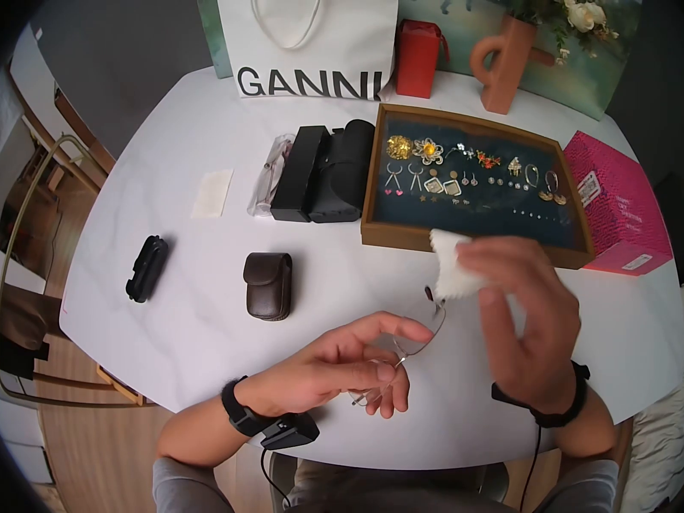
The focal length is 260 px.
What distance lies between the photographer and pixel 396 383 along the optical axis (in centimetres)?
18.8

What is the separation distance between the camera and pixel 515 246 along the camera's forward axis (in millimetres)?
141

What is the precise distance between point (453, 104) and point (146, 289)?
0.68 meters

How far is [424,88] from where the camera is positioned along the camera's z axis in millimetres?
444

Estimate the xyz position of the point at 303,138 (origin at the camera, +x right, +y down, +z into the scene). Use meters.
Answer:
(-0.064, -0.189, 0.389)

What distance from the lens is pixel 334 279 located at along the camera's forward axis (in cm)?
33.0

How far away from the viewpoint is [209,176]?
41.5 cm

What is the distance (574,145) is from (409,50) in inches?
14.00

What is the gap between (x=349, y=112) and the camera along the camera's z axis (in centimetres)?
45.0

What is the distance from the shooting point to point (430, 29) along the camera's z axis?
360 mm

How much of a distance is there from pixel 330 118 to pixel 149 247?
1.304ft

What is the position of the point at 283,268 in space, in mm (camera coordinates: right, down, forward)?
(-67, 13, 298)

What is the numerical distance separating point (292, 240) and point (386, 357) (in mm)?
210

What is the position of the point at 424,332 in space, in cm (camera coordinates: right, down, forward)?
(6.6, 6.2, 20.0)

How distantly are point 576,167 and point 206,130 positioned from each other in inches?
29.18

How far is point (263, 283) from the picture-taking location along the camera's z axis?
291mm

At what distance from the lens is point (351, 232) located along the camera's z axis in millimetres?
355
